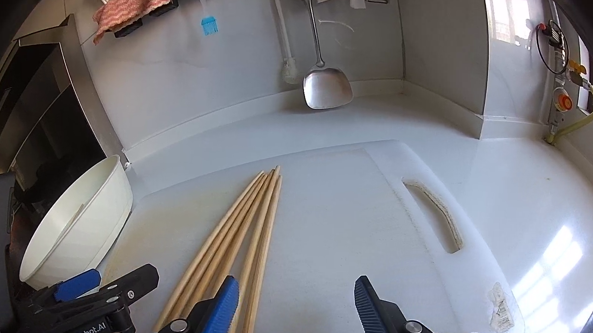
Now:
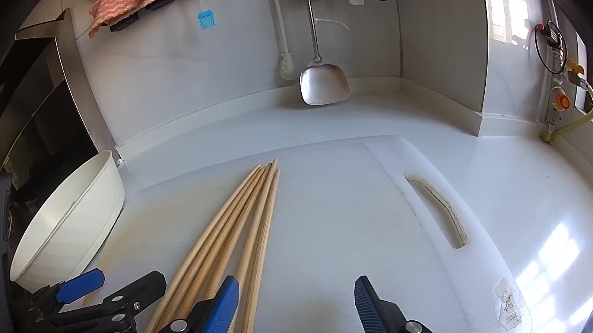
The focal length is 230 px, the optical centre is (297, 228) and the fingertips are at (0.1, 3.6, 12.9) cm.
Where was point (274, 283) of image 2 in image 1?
[275, 284]
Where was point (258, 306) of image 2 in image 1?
[259, 307]
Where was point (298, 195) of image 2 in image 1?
[299, 201]
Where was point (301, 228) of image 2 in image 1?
[301, 233]
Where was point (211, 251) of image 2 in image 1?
[216, 254]
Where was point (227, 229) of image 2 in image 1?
[232, 233]
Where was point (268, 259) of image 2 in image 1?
[269, 262]
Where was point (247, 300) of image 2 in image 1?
[248, 301]
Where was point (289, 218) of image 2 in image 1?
[290, 223]
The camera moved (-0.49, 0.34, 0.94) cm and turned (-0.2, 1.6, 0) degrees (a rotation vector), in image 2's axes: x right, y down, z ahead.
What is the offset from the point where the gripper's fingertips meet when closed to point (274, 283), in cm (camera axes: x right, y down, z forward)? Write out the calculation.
Match in image 1: (275, 284)
Lens distortion: small
Without the rotation = (275, 284) rotated by (0.2, -1.6, 0) degrees = (269, 283)
Parallax in x = 269 - 274 = -5 px, too small to triangulate
Depth by eye: about 14.7 cm
Right of the camera = (x - centre x) * depth / focal length = (274 - 297) * 14.7 / 230 = -1.5 cm
Down from the camera = (y - centre y) * depth / focal length = (283 - 228) * 14.7 / 230 = 3.5 cm
Offset = (right, down, depth) - fingertips = (-1.5, 3.5, 14.7) - (0.1, 3.6, 12.9) = (-1.6, -0.1, 1.8) cm
Between the fingers? no
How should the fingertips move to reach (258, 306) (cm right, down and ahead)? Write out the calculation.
Match in image 1: (259, 307)
Lens distortion: small
Without the rotation = (259, 307) rotated by (0.2, -1.6, 0) degrees = (252, 306)
Parallax in x = 252 - 258 = -6 px, too small to triangulate
Depth by eye: about 13.6 cm
Right of the camera: about -2.4 cm
Down from the camera: about 4.9 cm
Offset = (right, down, depth) - fingertips = (-2.4, 4.9, 13.6) - (0.1, 3.6, 12.9) = (-2.5, 1.3, 0.7) cm
Between the fingers? maybe
